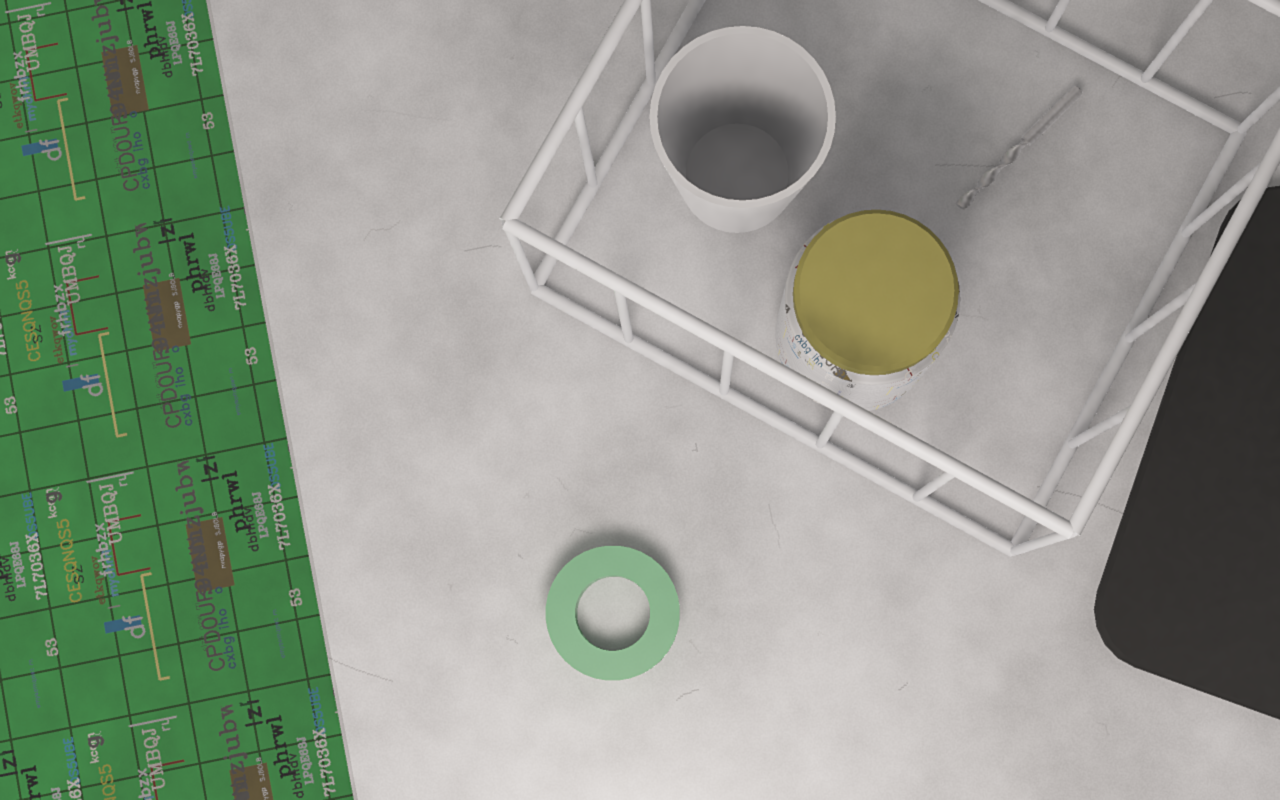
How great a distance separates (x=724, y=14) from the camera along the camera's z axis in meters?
0.980

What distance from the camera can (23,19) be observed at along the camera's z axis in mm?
1944

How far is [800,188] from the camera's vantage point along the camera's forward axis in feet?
2.832

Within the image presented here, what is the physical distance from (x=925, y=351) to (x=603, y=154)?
0.662ft

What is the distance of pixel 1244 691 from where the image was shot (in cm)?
93.0

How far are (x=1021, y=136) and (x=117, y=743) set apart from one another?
1163 mm

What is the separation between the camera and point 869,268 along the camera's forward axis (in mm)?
840

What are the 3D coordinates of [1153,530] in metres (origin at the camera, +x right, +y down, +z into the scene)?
(0.219, 0.056, 0.939)

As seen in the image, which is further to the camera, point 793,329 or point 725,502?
point 725,502

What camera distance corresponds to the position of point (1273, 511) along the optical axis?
0.939m

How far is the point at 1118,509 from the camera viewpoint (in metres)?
0.950

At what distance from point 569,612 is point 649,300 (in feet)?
0.585

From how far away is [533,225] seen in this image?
0.971 metres

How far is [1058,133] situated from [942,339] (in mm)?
164

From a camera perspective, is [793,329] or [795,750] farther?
[795,750]

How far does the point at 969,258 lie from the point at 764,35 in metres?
0.158

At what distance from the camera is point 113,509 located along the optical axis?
1.891 meters

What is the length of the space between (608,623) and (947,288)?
0.725 ft

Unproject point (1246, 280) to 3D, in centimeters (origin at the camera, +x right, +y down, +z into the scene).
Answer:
(26.2, -5.2, 95.0)

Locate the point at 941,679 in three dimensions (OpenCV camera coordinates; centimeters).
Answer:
(12.9, 12.0, 94.4)
